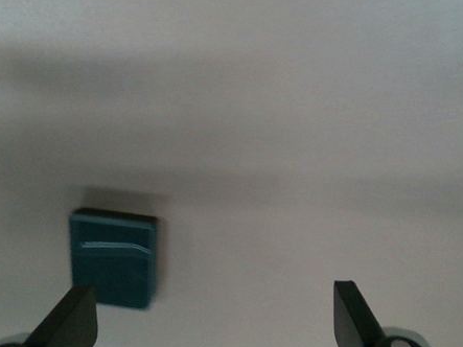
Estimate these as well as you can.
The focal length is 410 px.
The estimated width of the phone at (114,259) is 73 mm.
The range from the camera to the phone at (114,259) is 334 mm.
